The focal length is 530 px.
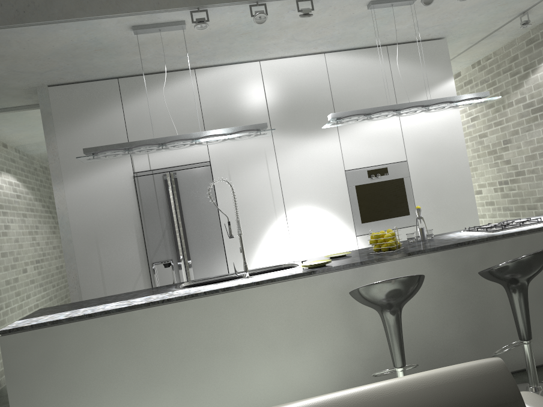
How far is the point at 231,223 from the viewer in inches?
212

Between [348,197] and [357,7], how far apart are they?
193 centimetres

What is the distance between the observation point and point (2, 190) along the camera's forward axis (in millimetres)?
5704

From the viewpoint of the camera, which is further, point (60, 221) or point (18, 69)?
point (60, 221)

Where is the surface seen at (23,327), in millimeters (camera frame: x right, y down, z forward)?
(-1514, 756, 3278)

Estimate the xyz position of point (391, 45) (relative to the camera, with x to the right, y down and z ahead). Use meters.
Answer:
(1.31, -1.73, 5.79)

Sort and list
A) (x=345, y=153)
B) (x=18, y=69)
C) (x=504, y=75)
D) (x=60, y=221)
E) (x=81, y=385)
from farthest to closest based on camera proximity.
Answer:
1. (x=504, y=75)
2. (x=345, y=153)
3. (x=60, y=221)
4. (x=18, y=69)
5. (x=81, y=385)

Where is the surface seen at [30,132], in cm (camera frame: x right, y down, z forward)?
(-259, -77, 577)

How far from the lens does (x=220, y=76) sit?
214 inches

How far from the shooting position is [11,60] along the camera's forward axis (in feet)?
14.5

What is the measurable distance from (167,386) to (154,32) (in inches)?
104

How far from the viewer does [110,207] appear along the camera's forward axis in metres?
5.23

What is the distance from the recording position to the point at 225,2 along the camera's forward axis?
3956mm

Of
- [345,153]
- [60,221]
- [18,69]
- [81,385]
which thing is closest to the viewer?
[81,385]

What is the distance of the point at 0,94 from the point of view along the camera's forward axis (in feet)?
17.2

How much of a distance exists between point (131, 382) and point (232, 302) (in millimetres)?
790

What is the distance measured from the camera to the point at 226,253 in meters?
5.36

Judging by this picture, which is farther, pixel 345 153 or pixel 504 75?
pixel 504 75

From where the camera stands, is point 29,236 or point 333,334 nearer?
point 333,334

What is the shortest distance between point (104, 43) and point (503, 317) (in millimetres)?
3718

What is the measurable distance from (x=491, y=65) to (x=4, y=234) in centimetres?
622

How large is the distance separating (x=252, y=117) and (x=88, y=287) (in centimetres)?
232

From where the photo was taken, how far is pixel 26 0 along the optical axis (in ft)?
12.3
